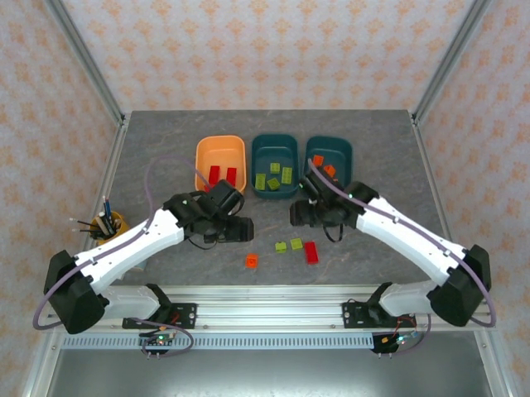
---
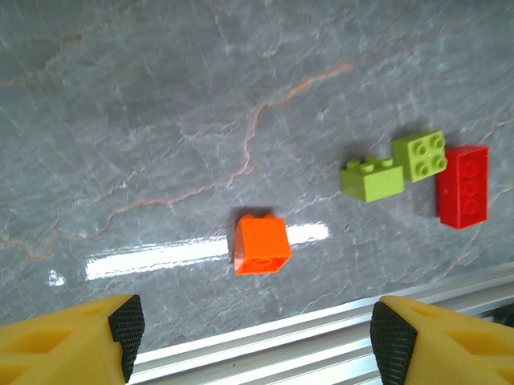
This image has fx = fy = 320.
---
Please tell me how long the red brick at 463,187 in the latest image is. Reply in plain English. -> It's about 7 cm long.
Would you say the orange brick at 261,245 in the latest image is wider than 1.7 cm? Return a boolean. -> true
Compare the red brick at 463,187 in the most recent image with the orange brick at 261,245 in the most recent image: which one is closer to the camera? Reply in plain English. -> The orange brick, I think.
